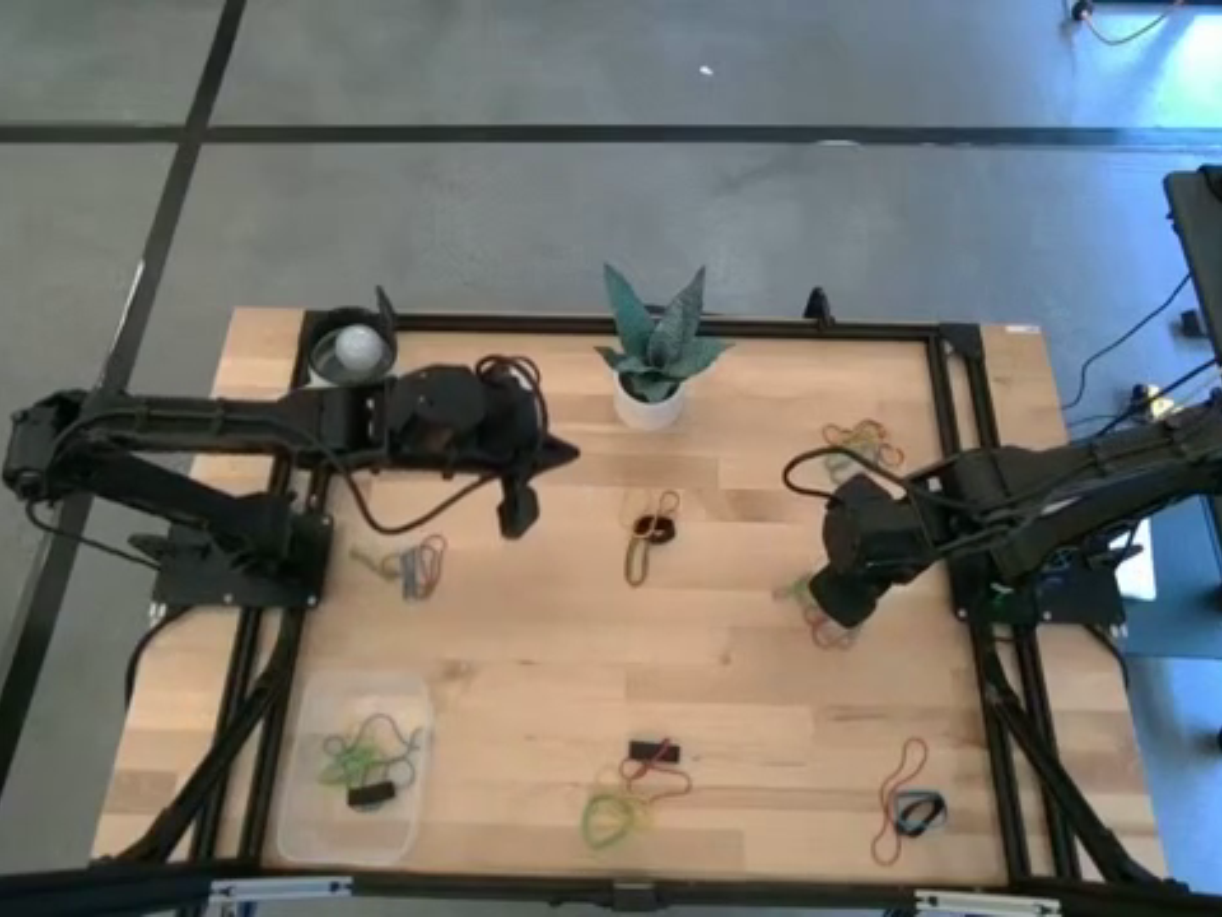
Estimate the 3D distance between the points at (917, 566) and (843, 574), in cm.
7.1
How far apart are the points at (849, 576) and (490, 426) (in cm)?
38.6
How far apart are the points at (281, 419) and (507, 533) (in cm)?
23.0
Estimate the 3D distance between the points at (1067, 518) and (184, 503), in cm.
92.2
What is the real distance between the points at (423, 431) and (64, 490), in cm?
31.3
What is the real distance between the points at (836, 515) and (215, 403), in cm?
55.7
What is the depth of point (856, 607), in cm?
80.5
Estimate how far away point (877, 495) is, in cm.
83.3
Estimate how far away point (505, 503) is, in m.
0.787
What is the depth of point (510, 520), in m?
0.775
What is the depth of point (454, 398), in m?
0.694
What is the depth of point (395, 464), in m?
0.755
